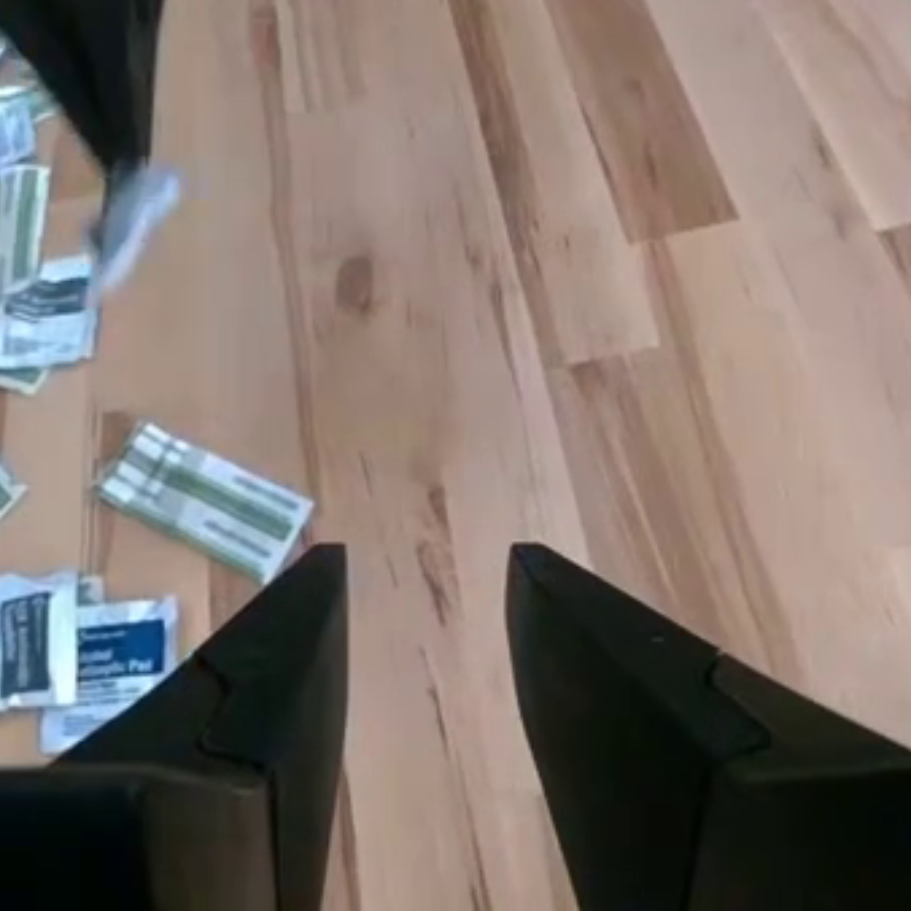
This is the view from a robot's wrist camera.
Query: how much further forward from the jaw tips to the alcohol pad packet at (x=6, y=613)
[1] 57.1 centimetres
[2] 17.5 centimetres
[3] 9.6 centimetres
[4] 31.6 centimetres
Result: 2
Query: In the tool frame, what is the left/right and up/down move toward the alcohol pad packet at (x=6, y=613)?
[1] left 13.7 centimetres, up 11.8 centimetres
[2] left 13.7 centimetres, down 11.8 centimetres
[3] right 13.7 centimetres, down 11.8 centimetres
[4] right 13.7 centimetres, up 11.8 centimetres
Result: 2
